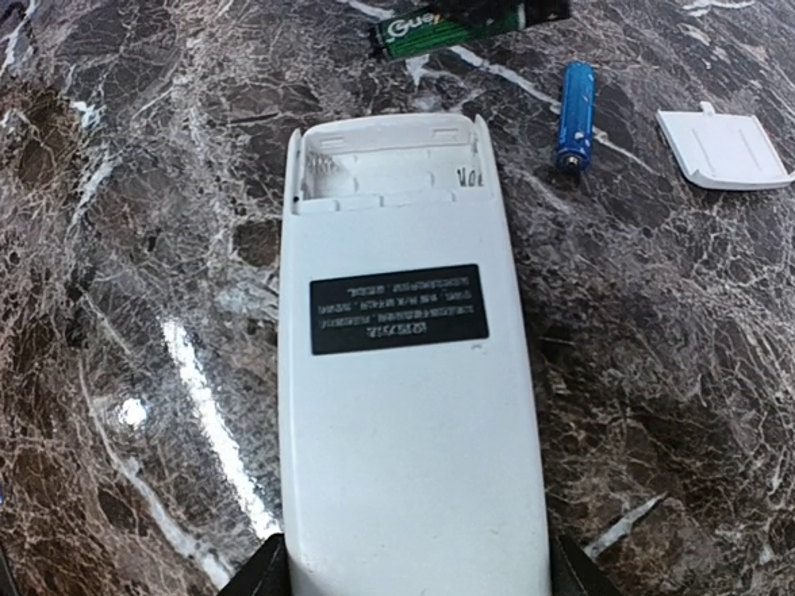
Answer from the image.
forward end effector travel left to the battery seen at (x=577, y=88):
8.7 centimetres
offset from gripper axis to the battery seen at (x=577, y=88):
4.9 centimetres to the right, 10.0 centimetres up
